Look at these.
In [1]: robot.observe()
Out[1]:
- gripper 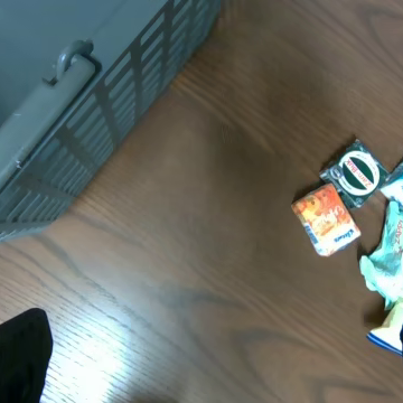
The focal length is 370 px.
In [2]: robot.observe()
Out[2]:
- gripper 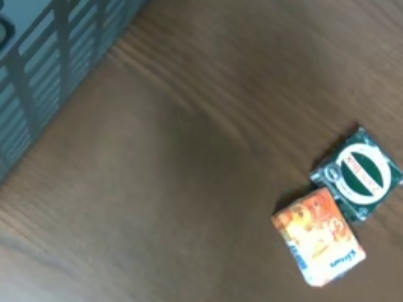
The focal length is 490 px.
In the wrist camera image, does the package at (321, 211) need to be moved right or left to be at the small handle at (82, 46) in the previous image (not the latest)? left
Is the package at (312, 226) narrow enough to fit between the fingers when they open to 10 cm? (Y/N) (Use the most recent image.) Y
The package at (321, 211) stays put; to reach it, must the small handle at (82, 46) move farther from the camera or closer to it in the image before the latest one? farther
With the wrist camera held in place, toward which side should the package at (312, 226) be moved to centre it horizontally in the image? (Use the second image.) left
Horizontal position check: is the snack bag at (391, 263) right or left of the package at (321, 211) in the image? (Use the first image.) right
